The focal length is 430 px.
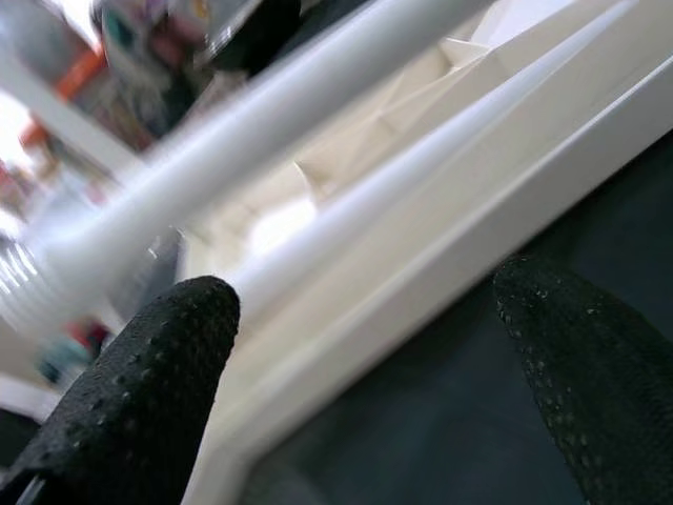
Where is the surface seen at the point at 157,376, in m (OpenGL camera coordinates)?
(-0.027, -0.019, -0.063)

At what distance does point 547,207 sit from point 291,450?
0.183 meters

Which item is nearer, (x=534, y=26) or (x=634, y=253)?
(x=634, y=253)

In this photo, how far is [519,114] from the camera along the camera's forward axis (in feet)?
0.650

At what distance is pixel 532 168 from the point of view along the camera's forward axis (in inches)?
7.27

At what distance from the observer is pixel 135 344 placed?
66 millimetres

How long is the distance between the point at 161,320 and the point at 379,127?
0.272m

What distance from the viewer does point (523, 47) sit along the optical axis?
25.4 cm

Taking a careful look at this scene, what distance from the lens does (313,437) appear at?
231mm

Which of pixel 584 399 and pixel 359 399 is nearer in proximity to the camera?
pixel 584 399

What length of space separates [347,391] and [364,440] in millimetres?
30

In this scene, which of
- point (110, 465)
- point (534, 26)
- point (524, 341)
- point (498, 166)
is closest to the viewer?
point (110, 465)

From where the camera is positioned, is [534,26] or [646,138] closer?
[646,138]

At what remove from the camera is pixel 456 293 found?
0.683 ft

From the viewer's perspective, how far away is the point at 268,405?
8.98 inches

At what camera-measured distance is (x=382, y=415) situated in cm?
21.0

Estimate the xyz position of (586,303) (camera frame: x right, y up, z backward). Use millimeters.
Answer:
(42, -9, -73)

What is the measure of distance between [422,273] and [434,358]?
43mm

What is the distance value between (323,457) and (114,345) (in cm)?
18.1

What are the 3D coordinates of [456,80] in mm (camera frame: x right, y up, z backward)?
(76, 108, -271)

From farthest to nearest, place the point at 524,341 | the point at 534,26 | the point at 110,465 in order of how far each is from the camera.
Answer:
the point at 534,26, the point at 524,341, the point at 110,465

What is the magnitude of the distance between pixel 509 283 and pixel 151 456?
7.5 centimetres

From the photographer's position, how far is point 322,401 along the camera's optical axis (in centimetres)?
23.3
